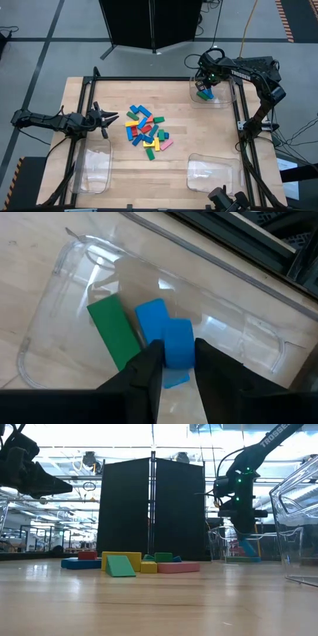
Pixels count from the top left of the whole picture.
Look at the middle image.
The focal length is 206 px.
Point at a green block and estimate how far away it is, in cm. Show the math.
Pixel: (112, 333)
Edges: (102, 339), (130, 325)
Apparent size = sqrt((130 - 102)^2 + (339 - 325)^2) = 31 px
Actual size: about 2.5 cm
Depth = focal length * actual size / apparent size = 206 * 2.5 / 31 = 16.6 cm
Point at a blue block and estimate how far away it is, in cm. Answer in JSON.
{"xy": [178, 343], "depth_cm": 9.9}
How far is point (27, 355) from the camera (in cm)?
17.7
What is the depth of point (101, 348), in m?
0.183
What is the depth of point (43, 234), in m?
0.161
